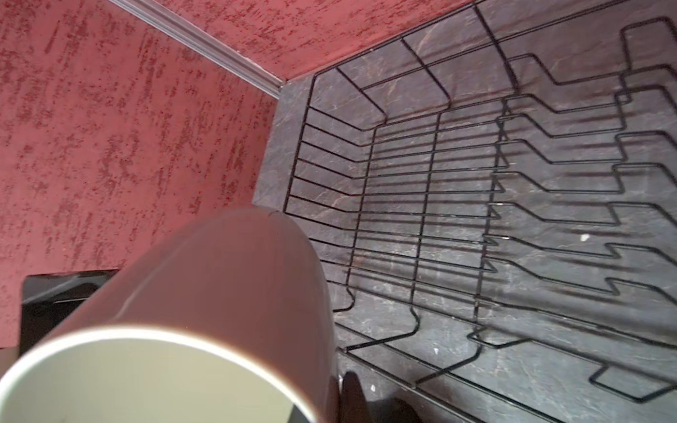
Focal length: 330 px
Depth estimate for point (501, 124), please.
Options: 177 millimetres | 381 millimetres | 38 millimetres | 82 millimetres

381 millimetres

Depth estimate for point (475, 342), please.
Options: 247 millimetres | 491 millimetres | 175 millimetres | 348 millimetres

348 millimetres

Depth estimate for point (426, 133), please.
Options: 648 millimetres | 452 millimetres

452 millimetres

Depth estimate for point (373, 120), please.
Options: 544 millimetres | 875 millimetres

544 millimetres

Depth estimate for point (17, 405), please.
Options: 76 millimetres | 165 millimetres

76 millimetres

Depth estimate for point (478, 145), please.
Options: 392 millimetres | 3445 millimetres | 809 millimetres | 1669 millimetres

392 millimetres

